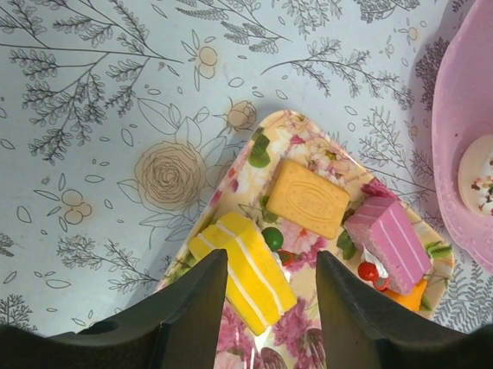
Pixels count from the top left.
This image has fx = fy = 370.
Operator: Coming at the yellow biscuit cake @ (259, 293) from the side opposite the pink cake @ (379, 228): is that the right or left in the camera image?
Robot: left
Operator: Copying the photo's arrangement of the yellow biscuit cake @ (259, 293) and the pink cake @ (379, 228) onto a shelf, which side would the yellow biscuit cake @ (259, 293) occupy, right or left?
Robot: left
